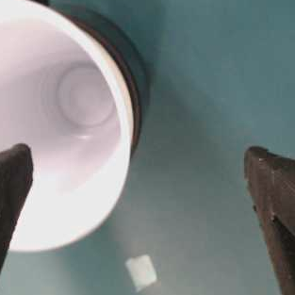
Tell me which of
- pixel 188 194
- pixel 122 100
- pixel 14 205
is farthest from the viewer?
pixel 188 194

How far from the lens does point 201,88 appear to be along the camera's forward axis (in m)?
0.269

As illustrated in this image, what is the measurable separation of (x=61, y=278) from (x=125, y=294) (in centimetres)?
3.3

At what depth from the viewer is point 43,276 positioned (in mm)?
297

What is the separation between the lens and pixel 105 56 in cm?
18.4

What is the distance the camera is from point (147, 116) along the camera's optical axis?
27.4cm

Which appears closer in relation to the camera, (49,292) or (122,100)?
(122,100)

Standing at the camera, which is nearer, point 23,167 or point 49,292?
point 23,167

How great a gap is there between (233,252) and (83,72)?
113 mm

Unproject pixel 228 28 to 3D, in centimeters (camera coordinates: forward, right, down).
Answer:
(26.1, 3.6, -5.2)

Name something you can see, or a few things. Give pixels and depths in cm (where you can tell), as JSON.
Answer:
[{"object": "holder", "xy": [129, 73]}, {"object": "cup", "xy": [13, 112], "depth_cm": 23.7}]

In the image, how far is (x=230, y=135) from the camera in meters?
0.273

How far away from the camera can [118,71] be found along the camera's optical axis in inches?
7.46

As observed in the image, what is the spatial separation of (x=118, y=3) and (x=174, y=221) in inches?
4.15

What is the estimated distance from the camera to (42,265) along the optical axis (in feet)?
0.971

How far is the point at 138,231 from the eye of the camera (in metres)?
0.288

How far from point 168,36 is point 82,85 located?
44 millimetres

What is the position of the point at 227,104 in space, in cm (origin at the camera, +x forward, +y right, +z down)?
(27.0, 3.6, -2.0)
